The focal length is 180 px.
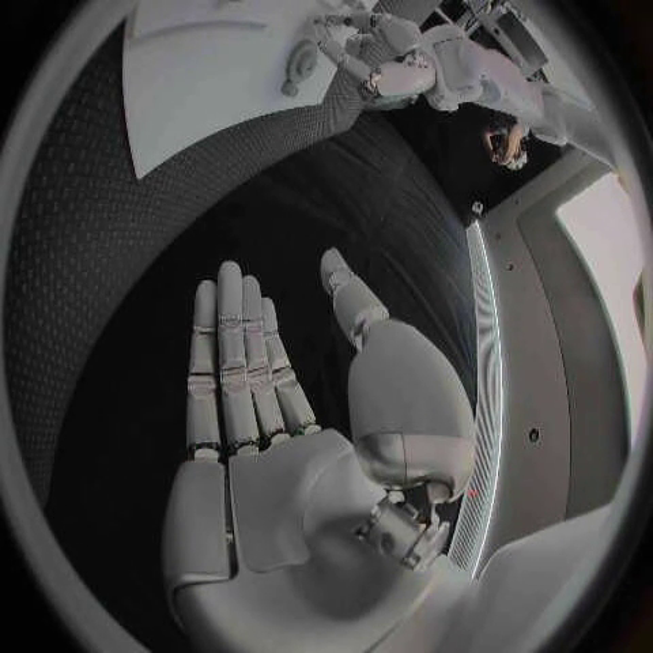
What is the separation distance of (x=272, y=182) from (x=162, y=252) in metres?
0.238

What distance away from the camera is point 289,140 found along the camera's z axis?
1.046ft

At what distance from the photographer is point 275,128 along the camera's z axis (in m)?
0.250

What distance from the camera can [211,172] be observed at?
20.0cm

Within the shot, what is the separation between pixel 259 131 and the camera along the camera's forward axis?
0.725 feet

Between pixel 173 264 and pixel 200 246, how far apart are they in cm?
4.8

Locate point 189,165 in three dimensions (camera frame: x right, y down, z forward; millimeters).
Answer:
(-162, -159, 157)

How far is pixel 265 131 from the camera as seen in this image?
0.769 ft

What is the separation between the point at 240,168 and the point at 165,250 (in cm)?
16.5

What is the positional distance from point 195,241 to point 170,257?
0.044m

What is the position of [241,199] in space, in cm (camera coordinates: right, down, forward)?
(-14.7, -18.7, 28.8)

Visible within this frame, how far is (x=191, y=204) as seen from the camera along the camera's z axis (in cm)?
20.5

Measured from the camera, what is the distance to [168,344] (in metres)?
0.194

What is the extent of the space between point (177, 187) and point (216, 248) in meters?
0.101

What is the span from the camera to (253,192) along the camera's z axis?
0.994 feet

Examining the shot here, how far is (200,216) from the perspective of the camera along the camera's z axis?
0.244 m

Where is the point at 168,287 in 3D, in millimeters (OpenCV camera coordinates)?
(-218, -43, 204)
